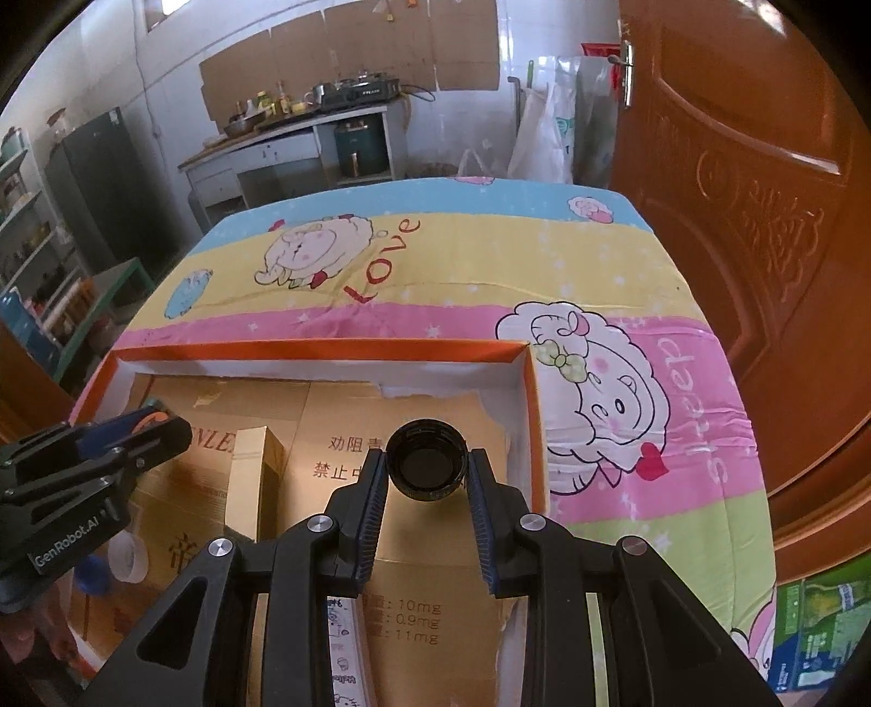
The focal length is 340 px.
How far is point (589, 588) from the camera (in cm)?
6.5
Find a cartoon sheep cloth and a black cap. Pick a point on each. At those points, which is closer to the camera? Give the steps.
Cartoon sheep cloth: pixel (603, 401), depth ≈ 15.6 cm
Black cap: pixel (428, 455), depth ≈ 12.7 cm
Comparison: 12.7 < 15.6
Closer: black cap
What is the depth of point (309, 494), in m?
0.14
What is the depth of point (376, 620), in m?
0.10
